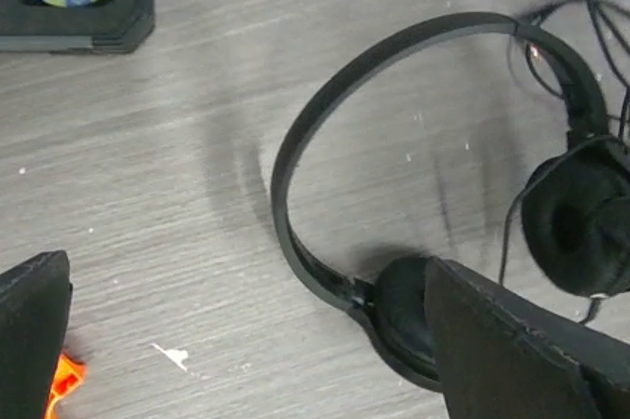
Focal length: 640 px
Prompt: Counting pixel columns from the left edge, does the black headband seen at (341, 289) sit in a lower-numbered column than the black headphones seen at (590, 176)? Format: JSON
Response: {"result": "yes"}

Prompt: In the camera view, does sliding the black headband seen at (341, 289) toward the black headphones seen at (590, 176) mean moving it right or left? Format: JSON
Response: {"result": "right"}

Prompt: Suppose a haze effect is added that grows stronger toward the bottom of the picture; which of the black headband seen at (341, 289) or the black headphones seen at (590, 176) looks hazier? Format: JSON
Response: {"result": "the black headband"}

